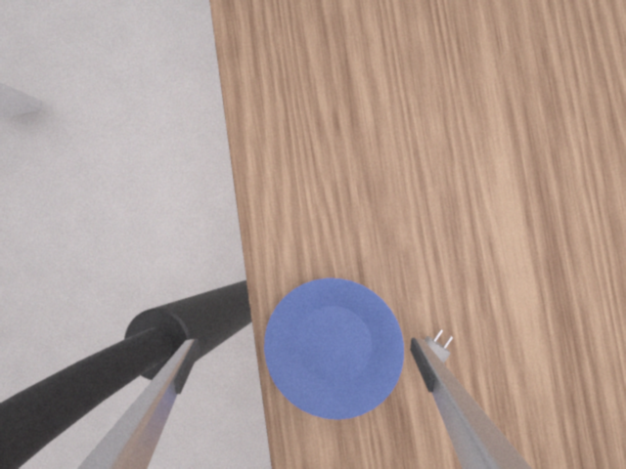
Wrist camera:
[INFO] the charger at (437, 347) distance from lens: 38.5 centimeters
[INFO] point (100, 171) ↔ the charger at (437, 347) distance: 130.7 centimeters
[INFO] depth to the plate at (334, 348): 42.1 centimeters
[INFO] less depth (point (553, 294) vs point (92, 77)): point (553, 294)
[INFO] depth margin point (250, 384) over point (355, 0): 73.4 centimeters
[INFO] distance point (355, 0) to the plate at (334, 348): 42.5 centimeters
[INFO] depth reading for point (306, 64): 44.0 centimeters
